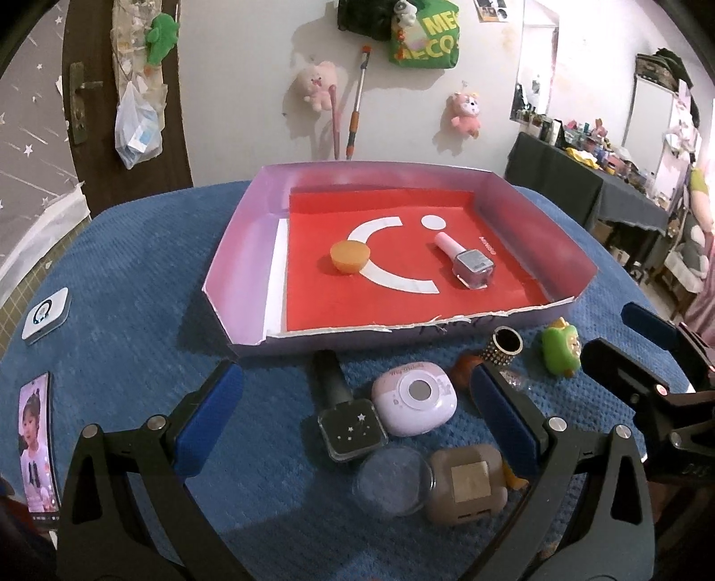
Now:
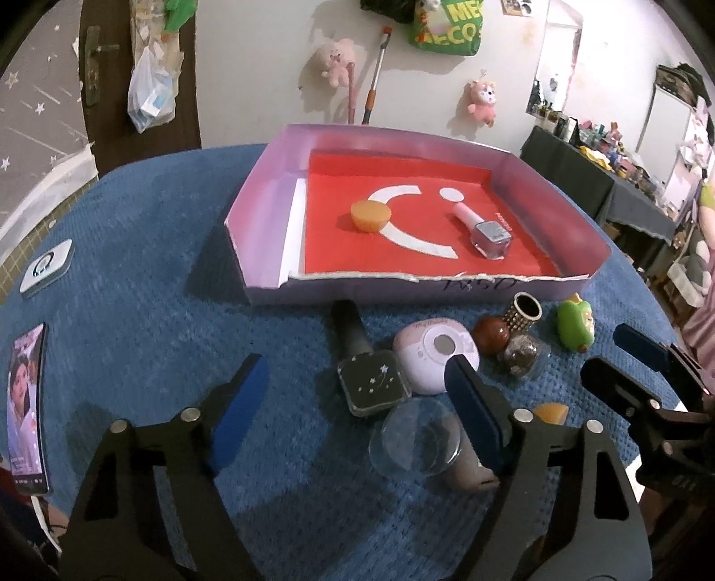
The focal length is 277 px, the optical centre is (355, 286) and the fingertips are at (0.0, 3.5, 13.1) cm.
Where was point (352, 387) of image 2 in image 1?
[332, 436]
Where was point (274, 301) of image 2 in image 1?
[258, 353]
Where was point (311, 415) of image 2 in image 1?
[298, 460]
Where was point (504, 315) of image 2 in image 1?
[485, 350]
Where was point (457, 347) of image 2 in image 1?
[433, 391]
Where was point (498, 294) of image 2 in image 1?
[479, 329]
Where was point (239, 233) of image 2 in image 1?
[221, 290]
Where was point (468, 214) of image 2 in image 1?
[450, 243]
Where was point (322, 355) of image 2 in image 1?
[306, 404]
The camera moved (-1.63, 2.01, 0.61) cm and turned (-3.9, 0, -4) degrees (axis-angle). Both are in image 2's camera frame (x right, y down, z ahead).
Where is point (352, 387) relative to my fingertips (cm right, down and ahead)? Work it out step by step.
In image 1: (332, 436)
Lens distortion: too large to triangulate
Depth ≈ 13.2 cm
Right of the camera ≈ -0.1 cm
Down from the camera ≈ 5.1 cm
Offset = (right, down, depth) − fingertips = (-0.1, 5.1, 13.2) − (0.0, 3.5, 13.1) = (-0.1, 1.6, 0.1) cm
Between the fingers? maybe
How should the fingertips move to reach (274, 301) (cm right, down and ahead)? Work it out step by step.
In image 1: (258, 353)
Lens distortion: too large to triangulate
Depth ≈ 17.3 cm
Right of the camera = (x − centre x) × depth ÷ focal length = (274 − 355) × 17.3 ÷ 277 = -5.1 cm
Down from the camera = (y − centre y) × depth ÷ focal length = (301 − 286) × 17.3 ÷ 277 = 0.9 cm
Offset = (right, down, depth) − fingertips = (-5.1, 0.9, 17.3) − (0.0, 3.5, 13.1) = (-5.1, -2.6, 4.2) cm
Between the fingers? no
